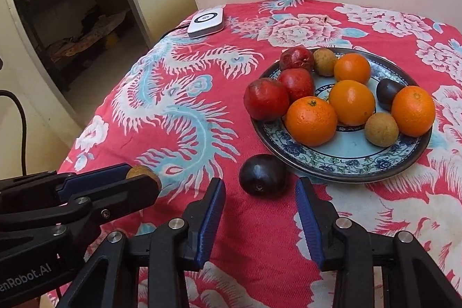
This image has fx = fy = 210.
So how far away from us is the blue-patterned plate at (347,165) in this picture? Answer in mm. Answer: The blue-patterned plate at (347,165) sits about 126 millimeters away.
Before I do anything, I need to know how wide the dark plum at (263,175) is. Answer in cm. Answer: 2.9 centimeters, roughly.
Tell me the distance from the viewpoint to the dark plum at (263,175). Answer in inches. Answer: Looks like 4.6 inches.
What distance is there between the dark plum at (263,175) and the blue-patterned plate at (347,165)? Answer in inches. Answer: ~2.1 inches
